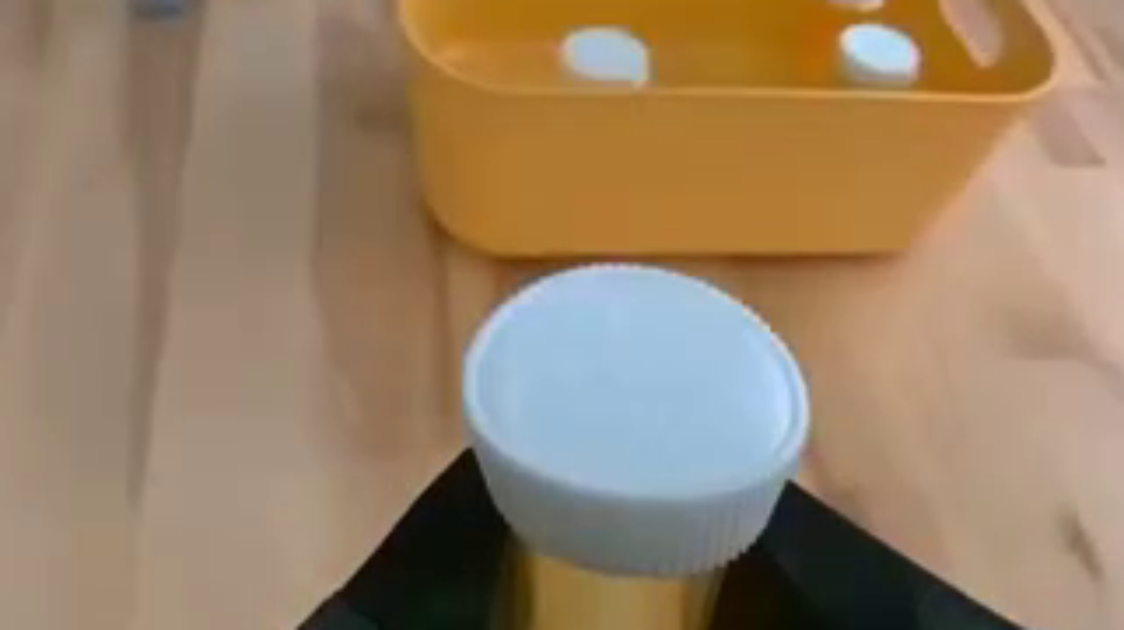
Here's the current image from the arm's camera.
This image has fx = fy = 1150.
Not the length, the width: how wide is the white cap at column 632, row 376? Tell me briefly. My estimate is 2.4 cm.
